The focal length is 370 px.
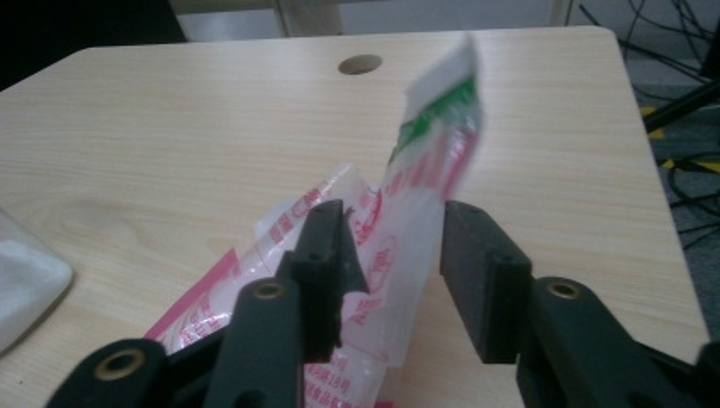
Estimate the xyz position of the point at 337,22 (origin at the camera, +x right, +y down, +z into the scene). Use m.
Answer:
(-0.130, -1.052, 2.139)

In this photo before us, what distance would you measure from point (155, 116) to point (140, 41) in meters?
1.015

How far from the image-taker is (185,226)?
0.876ft

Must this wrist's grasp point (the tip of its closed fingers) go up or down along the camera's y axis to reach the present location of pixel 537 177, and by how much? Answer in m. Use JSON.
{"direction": "up", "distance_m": 0.024}

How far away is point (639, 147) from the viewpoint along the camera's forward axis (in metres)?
0.252

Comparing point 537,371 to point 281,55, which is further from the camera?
point 281,55

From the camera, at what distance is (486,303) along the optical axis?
0.072 m

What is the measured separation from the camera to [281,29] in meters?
1.764

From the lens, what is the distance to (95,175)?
0.336 meters

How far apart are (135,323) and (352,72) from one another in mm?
310

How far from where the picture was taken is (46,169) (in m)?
0.361

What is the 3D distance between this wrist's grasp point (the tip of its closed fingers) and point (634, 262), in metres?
0.159

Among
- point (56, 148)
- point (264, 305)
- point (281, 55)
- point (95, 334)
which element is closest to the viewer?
point (264, 305)

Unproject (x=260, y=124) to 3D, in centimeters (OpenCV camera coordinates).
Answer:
(-9.5, -7.6, 35.3)

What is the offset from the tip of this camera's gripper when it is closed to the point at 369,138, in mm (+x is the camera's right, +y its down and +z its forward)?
(-1, -61, 196)

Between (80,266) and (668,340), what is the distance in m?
0.346

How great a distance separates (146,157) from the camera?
345mm

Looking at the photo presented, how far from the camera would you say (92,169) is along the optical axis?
34.7 centimetres

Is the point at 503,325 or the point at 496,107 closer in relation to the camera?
the point at 503,325

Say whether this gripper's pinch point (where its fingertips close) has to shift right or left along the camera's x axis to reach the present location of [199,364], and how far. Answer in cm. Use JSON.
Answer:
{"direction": "left", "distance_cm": 3.6}

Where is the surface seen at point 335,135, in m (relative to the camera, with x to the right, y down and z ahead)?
(-0.021, -0.060, 0.321)

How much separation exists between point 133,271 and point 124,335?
0.049 metres

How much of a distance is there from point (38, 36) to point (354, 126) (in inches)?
39.86

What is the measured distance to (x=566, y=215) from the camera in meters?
0.220

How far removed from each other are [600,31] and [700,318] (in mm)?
327

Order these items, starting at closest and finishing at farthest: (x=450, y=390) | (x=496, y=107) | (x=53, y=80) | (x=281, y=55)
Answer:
(x=450, y=390)
(x=496, y=107)
(x=281, y=55)
(x=53, y=80)
